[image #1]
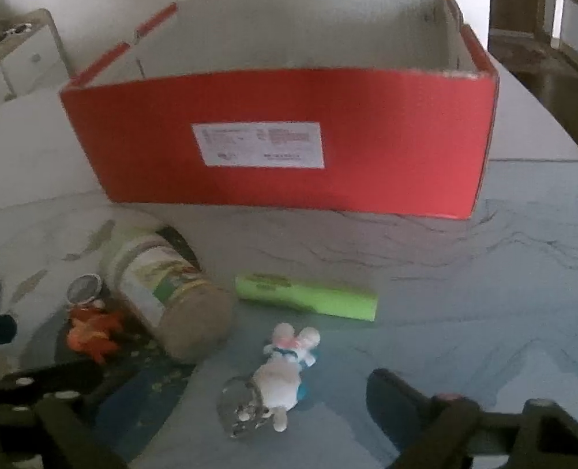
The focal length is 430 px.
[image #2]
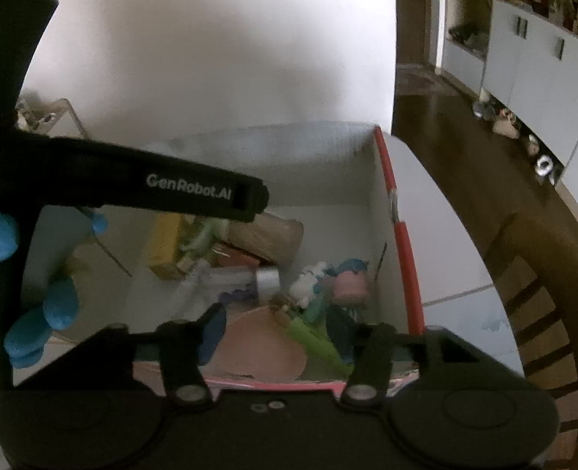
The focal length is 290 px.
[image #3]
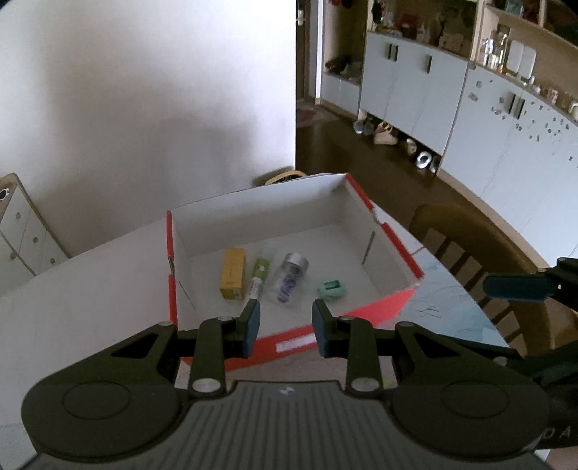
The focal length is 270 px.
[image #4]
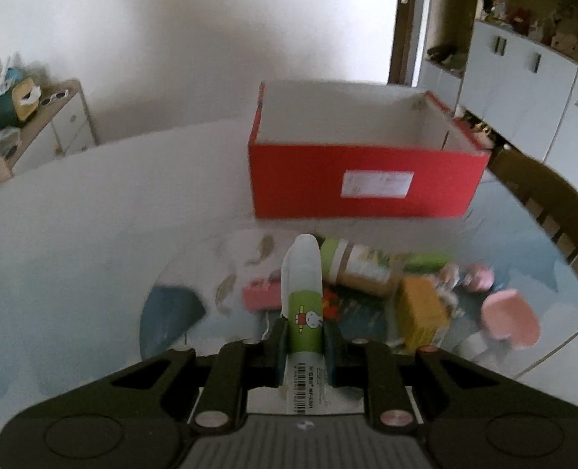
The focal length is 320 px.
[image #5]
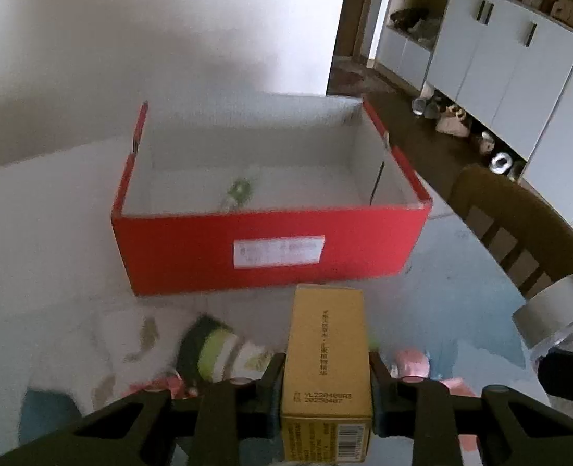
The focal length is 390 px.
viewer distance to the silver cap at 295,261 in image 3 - 36.7 cm.
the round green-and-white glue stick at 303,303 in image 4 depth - 13.7 cm.
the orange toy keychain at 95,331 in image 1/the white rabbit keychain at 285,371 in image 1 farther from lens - The orange toy keychain.
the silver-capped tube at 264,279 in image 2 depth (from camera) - 23.0 cm.
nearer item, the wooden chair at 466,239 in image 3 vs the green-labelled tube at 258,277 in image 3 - The green-labelled tube.
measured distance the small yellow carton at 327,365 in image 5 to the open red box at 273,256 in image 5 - 22.4 cm.
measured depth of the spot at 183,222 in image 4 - 37.4 cm.
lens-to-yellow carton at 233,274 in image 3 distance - 35.9 cm.
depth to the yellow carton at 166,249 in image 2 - 26.9 cm.
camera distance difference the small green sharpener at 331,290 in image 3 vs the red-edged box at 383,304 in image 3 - 9.1 cm.
